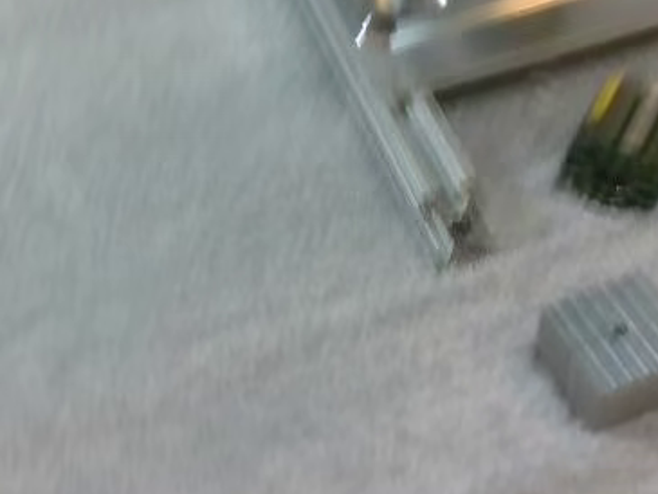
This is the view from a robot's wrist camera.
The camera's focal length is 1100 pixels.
Estimate depth: the spot at x=199, y=424. Measure in inches. Answer in a sentence.
The distance from the camera to the spot at x=199, y=424 comes out to 15.8 in.
For this image, determine the depth of the spot at x=626, y=332. Measure in inches. Answer in a sentence.
The range from the camera to the spot at x=626, y=332 is 15.0 in.
Any idea how far the spot at x=469, y=100 is from the spot at x=307, y=164? Measure in inches. Answer in a sentence.
The spot at x=469, y=100 and the spot at x=307, y=164 sit about 3.1 in from each other.
Do you think the spot at x=444, y=453 or the spot at x=307, y=164 is closer to the camera? Answer in a sentence.
Between the spot at x=444, y=453 and the spot at x=307, y=164, the lens is nearest to the spot at x=444, y=453.
What's the straight distance from the spot at x=199, y=424 over to the spot at x=444, y=453? Measure in inches. Answer in a sentence.
In the real scene, the spot at x=199, y=424 and the spot at x=444, y=453 are separated by 3.5 in, point to point.
How far is the spot at x=65, y=274 from me, looking through this camera? Measure in inches. Answer in a sentence.
The distance from the camera to the spot at x=65, y=274 is 17.8 in.
Is the distance from the camera to the spot at x=210, y=368 smaller than the distance from the camera to the spot at x=469, y=100? Yes or no?
yes
I need the actual distance from the spot at x=65, y=274 to the spot at x=210, y=368, not the on-screen one. Measure in inches. Answer in a sentence.
The distance separating the spot at x=65, y=274 and the spot at x=210, y=368 is roughly 3.2 in.
